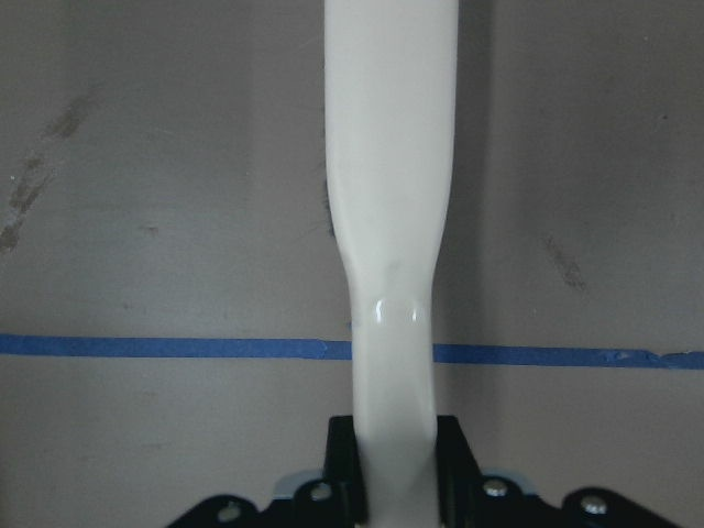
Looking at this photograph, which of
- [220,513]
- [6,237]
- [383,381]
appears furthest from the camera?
[6,237]

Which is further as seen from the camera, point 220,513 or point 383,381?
point 383,381

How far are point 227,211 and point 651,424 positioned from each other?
0.255 m

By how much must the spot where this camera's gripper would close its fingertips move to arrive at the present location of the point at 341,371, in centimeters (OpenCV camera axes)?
(-1.8, -0.2, 10.5)

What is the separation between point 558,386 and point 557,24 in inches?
7.39

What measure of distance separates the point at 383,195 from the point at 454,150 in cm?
12.4

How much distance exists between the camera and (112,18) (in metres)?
0.244

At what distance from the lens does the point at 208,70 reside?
0.817ft

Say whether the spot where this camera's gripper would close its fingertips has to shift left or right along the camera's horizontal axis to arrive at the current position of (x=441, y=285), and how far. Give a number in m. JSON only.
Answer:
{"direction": "right", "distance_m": 0.033}

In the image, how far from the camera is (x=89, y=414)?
258 millimetres

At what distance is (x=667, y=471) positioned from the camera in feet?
0.926

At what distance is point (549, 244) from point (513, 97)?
78 millimetres

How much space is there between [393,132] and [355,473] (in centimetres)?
9.5

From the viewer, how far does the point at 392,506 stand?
143 millimetres

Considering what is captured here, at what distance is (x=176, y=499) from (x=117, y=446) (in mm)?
41

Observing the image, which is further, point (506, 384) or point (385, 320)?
point (506, 384)

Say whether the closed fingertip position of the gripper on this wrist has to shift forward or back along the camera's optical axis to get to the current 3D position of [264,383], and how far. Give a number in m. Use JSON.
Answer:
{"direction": "forward", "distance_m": 0.103}

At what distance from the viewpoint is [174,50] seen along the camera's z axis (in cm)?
24.7

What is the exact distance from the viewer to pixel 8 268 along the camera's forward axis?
0.819ft

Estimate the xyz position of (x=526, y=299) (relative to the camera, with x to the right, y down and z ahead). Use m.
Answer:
(0.090, 0.019, 0.269)

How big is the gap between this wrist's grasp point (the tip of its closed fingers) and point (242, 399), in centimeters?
12.4

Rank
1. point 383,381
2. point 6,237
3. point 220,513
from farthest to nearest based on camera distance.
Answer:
point 6,237
point 383,381
point 220,513

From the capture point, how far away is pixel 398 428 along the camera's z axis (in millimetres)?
144

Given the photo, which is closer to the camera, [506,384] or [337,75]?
[337,75]

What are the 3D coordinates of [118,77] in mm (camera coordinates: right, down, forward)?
(-114, -90, 246)

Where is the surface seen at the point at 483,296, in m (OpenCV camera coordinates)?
(0.067, 0.017, 0.267)

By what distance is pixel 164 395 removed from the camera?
26.0 centimetres
